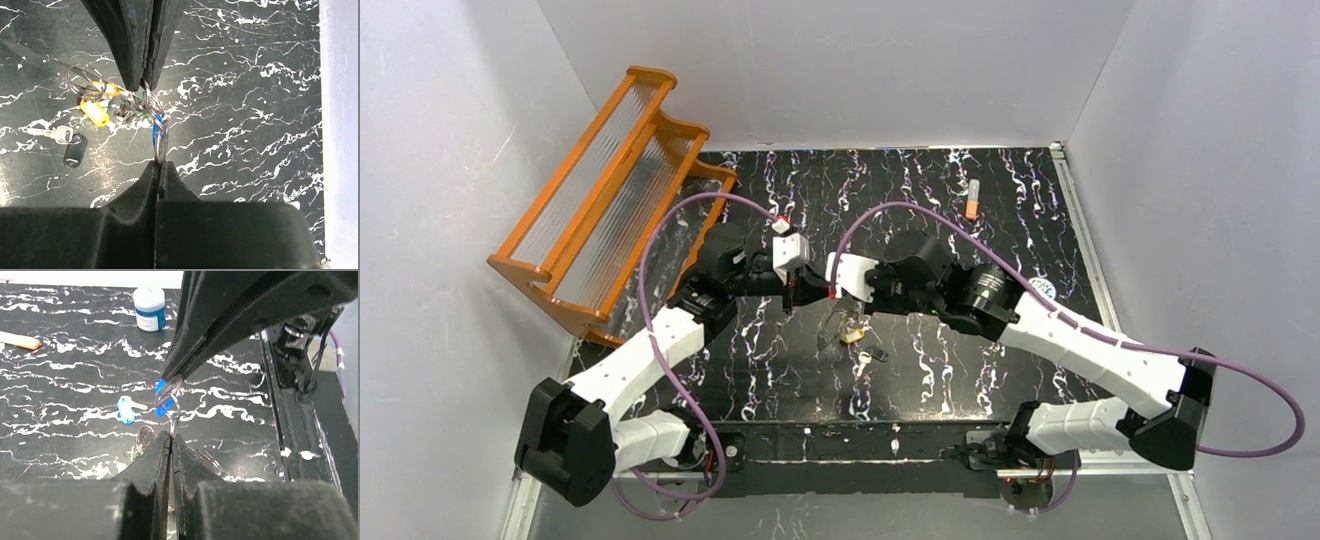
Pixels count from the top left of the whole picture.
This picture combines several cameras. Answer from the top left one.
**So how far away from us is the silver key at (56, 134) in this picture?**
31.2 cm.

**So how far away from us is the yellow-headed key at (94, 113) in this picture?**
32.2 cm.

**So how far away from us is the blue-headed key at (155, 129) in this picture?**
13.8 cm.

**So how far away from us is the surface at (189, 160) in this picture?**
42.0 cm.

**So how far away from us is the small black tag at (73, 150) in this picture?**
32.4 cm.

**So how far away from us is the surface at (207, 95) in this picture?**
42.3 cm.

